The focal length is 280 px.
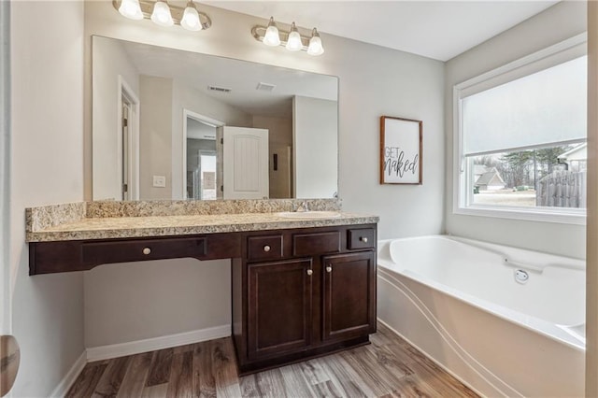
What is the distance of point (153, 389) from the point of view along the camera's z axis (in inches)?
59.2

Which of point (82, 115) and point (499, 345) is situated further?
point (82, 115)

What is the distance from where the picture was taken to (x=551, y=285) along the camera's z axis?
189 centimetres

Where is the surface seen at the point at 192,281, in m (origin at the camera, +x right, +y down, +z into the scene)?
(-0.74, 0.58, 1.95)

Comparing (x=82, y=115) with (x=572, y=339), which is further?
(x=82, y=115)

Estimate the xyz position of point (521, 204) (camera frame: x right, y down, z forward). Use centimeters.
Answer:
(183, 4, 228)

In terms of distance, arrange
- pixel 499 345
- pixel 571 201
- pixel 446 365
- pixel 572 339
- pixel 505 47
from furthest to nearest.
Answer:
pixel 505 47 > pixel 571 201 > pixel 446 365 > pixel 499 345 > pixel 572 339

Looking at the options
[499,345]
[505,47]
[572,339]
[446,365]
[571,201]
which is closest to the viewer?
[572,339]

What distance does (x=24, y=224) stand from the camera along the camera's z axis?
1.15 m

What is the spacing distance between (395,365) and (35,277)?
194 cm

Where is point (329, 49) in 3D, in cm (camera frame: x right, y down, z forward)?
(25, -123, 230)

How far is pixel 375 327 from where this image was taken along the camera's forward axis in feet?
6.18

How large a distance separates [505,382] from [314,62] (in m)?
2.37

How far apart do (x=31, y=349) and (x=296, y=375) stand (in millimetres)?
1261

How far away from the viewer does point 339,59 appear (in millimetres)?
2336

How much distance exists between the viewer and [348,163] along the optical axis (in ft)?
7.84

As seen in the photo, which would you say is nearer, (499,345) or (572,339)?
(572,339)

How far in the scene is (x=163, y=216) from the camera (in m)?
1.84

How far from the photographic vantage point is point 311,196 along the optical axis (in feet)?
7.39

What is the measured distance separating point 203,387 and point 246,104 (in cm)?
184

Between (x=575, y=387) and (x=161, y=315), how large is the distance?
7.13ft

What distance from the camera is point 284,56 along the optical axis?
2.15 m

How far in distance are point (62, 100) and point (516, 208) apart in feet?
10.5
